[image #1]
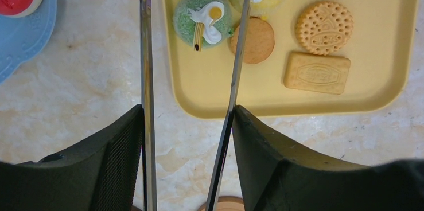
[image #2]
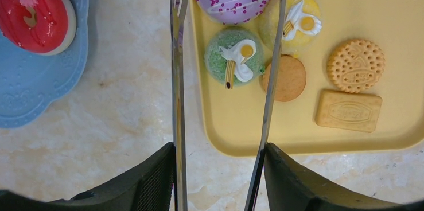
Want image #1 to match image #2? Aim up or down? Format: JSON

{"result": "up"}

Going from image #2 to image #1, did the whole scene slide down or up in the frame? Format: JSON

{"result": "up"}

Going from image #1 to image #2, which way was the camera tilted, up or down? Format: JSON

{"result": "up"}

